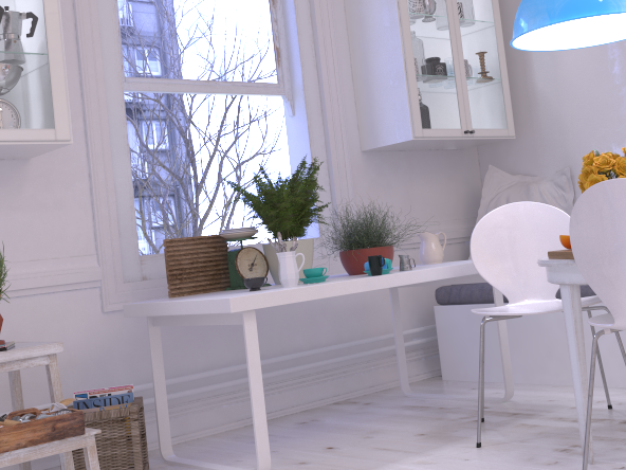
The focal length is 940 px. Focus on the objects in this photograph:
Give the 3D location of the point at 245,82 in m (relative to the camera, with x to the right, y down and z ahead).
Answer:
(-0.34, -0.77, 4.69)

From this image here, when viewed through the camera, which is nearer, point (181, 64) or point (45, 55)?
point (45, 55)

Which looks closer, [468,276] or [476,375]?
[468,276]

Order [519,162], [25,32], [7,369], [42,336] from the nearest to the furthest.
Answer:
[7,369] < [25,32] < [42,336] < [519,162]

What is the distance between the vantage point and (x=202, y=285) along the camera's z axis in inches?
154

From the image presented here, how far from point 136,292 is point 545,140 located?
2.45 m

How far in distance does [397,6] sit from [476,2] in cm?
62

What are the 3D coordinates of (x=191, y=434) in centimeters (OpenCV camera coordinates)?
(-52, 85, 410)

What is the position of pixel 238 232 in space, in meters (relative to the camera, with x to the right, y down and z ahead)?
(-0.30, -0.01, 3.85)

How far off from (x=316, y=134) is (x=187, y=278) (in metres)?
1.28

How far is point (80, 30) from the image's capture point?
3.97m

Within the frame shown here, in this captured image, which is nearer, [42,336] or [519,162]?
[42,336]

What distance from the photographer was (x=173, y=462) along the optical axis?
11.9ft

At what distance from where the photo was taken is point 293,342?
4560mm

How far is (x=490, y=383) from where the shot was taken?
4605 millimetres

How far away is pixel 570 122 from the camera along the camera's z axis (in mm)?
5018

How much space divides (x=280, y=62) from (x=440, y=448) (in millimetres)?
2297

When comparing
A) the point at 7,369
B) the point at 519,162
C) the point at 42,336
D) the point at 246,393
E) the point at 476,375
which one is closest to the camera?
the point at 7,369

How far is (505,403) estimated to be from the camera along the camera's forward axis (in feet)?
13.2

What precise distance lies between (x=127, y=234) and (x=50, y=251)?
0.37m

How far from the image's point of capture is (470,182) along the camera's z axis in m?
5.47

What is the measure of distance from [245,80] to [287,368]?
143cm

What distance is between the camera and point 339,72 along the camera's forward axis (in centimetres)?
487
